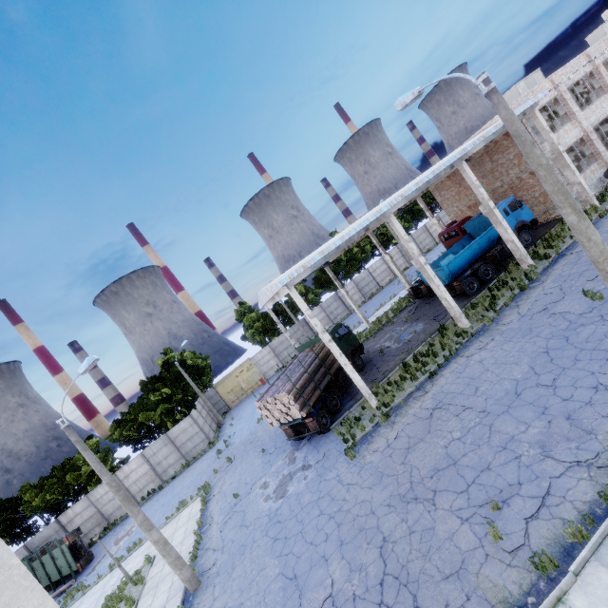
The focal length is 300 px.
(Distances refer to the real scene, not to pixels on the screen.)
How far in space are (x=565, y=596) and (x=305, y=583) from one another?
6953 mm

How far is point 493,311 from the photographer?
1638 cm

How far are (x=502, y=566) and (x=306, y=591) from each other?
227 inches

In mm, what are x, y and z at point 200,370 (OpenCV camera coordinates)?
(-13372, 8565, 39438)

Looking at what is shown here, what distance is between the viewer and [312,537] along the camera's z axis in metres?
10.9

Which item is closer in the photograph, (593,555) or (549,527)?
(593,555)

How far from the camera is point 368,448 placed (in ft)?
43.3

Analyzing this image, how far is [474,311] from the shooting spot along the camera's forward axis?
18.5m

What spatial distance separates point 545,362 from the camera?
10.9 meters

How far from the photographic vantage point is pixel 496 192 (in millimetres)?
25828

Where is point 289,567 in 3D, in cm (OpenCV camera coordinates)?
(-50, 902, 1041)

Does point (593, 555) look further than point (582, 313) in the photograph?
No

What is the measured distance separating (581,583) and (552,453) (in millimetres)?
3013

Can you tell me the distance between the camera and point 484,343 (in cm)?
1452

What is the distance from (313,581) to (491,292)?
17790mm

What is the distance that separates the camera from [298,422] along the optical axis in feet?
54.2

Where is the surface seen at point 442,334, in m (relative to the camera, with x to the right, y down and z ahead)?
(8.09, 1.81, 17.80)

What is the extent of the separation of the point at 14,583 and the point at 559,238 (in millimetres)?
32363

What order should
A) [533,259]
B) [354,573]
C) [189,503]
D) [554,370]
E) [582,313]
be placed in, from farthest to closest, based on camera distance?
[189,503] → [533,259] → [582,313] → [554,370] → [354,573]

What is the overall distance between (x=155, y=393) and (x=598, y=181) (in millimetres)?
42958

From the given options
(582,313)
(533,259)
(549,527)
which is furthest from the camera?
(533,259)

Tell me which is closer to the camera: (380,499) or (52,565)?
(380,499)

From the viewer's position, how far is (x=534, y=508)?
281 inches
